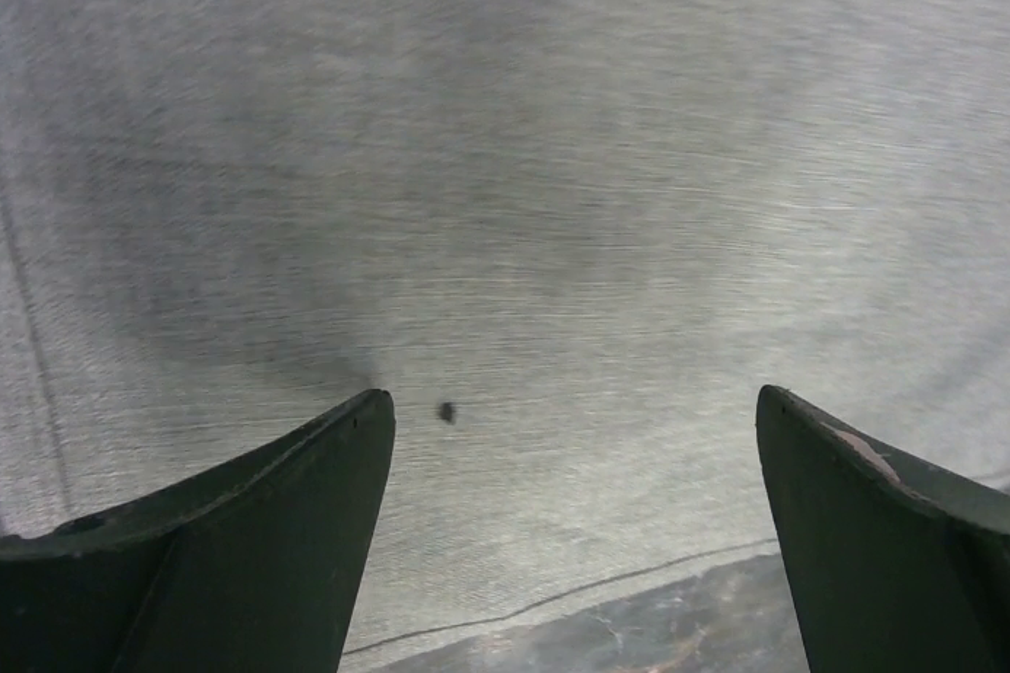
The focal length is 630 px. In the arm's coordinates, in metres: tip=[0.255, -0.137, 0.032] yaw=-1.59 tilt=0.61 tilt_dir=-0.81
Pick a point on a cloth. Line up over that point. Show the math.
Cloth: pixel (576, 203)
Going straight down, the gripper lands at: (527, 353)
Gap right in the picture: about 0.014 m
Gap up in the picture: about 0.040 m
Picture right, in the arm's axes = (cos(yaw), sin(yaw)) = (cos(-1.59), sin(-1.59)) = (-0.019, -1.000)
Picture up, in the arm's axes = (-sin(yaw), cos(yaw)) = (1.000, -0.019)
Move = gap right * picture right + gap up * picture up = 0.014 * (-0.019, -1.000) + 0.040 * (1.000, -0.019) = (0.040, -0.015) m
Target = tip + move = (0.255, -0.137) + (0.040, -0.015) = (0.295, -0.152) m
Distance to move = sqrt(0.040^2 + (-0.015)^2) = 0.043 m
Lined up before the move (within 0.02 m)? 0.043 >= 0.02, so no
